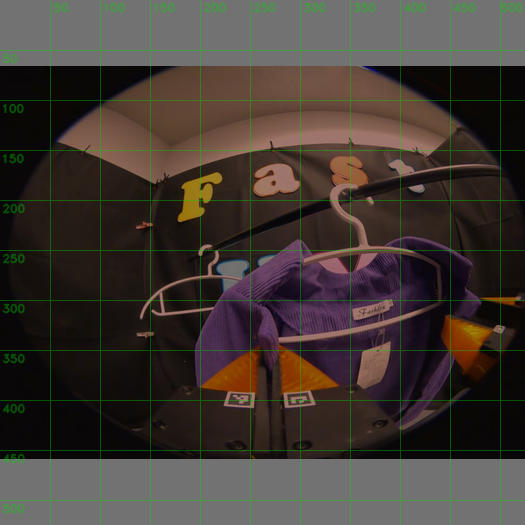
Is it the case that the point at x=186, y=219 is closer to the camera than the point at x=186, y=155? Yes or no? yes
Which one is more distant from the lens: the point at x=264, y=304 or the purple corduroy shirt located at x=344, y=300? the purple corduroy shirt located at x=344, y=300
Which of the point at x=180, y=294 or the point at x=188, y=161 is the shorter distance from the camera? the point at x=180, y=294
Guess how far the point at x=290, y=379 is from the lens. approximately 80 mm
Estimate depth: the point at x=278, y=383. approximately 76 mm
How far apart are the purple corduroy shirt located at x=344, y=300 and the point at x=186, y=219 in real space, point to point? approximately 932 mm
